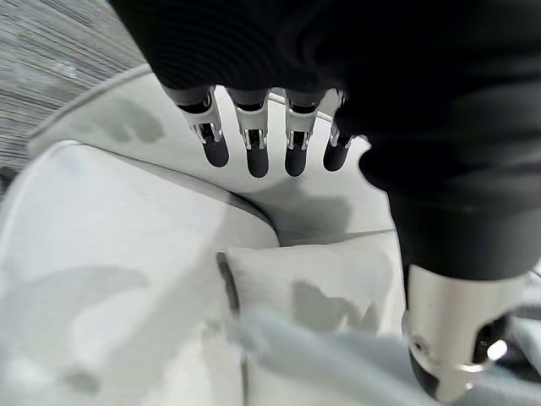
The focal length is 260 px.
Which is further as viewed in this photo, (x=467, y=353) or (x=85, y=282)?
(x=85, y=282)

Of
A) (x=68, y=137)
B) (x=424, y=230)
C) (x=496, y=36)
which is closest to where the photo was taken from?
(x=496, y=36)

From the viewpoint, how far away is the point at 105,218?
11.86 inches

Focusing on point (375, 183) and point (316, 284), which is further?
point (316, 284)

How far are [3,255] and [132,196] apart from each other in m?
0.129

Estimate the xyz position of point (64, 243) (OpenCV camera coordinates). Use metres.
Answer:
(-0.220, 0.026, 0.276)

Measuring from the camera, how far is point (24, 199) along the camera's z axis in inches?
10.34

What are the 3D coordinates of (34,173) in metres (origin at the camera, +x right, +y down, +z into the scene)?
(-0.251, -0.046, 0.274)

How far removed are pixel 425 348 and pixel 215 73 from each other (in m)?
0.099

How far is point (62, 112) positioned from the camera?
332mm

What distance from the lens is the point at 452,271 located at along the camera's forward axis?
0.062 metres

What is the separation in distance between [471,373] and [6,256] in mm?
360

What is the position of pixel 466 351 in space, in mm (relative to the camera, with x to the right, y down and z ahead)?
(51, 36, 71)

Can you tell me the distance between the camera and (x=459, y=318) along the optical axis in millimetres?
66

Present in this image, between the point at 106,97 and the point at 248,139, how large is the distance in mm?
223

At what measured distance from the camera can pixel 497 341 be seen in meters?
0.067

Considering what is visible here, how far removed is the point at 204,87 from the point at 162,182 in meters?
0.304

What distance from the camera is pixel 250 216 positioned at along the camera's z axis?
1.700 feet

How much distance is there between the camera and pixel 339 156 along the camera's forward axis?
0.587 ft

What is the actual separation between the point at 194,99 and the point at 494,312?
122 millimetres

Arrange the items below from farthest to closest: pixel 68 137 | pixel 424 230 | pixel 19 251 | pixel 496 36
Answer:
1. pixel 68 137
2. pixel 19 251
3. pixel 424 230
4. pixel 496 36

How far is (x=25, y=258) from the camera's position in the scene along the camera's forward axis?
26.1 centimetres
